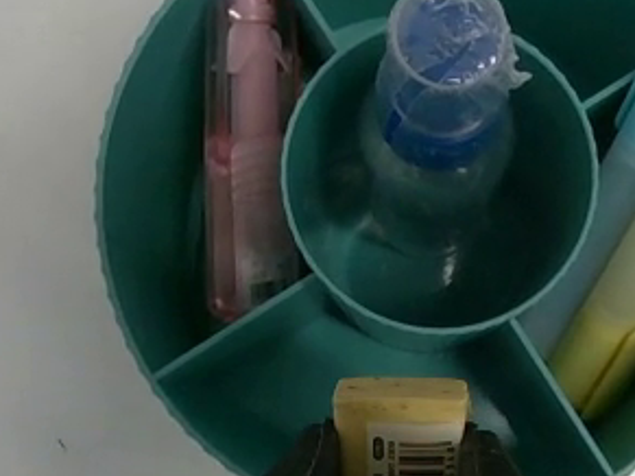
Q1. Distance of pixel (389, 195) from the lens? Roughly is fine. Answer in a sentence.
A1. That's 18 centimeters.

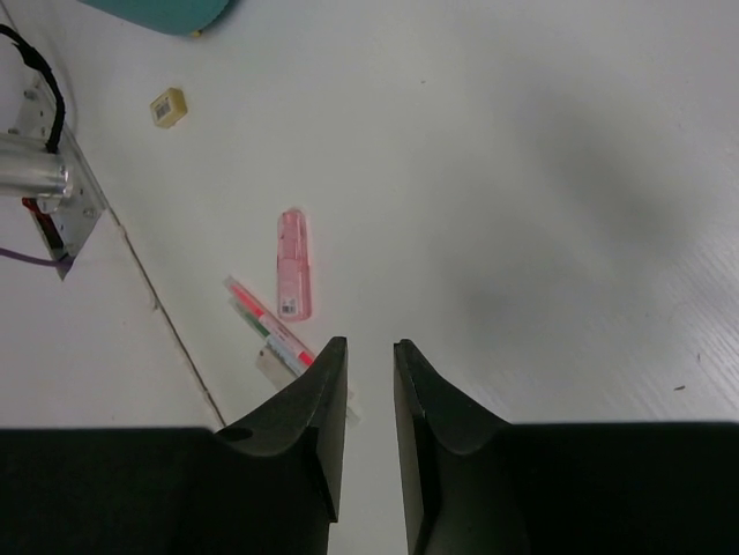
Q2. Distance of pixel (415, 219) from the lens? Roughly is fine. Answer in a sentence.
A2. That's 30 centimeters.

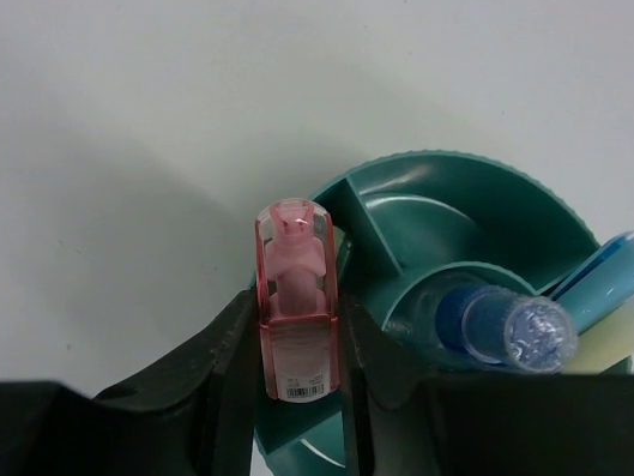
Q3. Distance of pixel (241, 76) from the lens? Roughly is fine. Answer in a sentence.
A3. That's 27 centimeters.

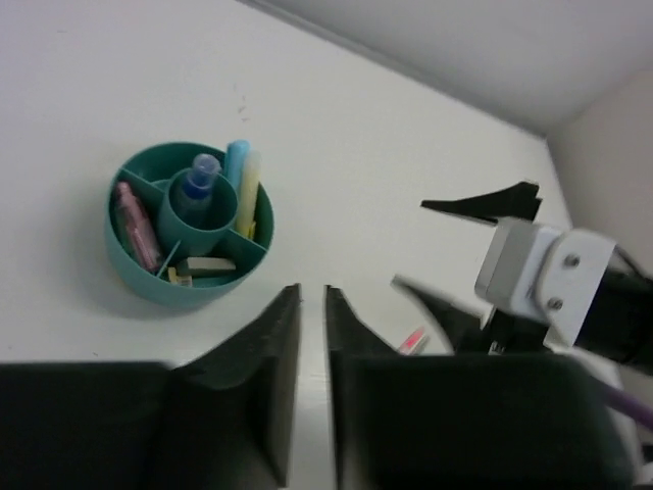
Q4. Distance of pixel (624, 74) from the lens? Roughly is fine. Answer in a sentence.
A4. That's 88 centimeters.

